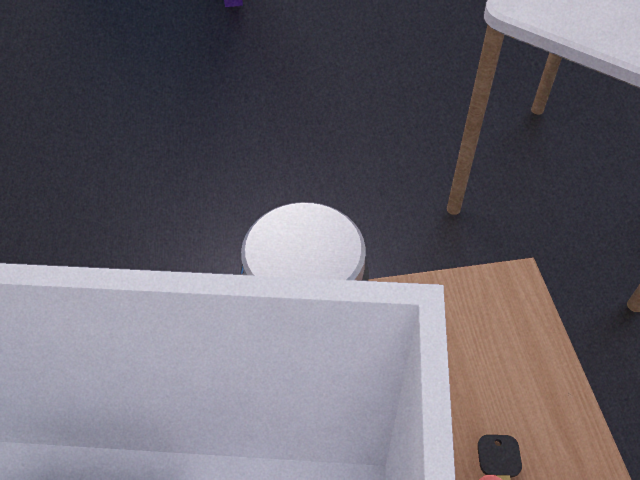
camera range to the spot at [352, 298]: 224 mm
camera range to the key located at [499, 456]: 356 mm
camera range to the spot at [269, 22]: 1725 mm
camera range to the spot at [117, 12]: 1761 mm
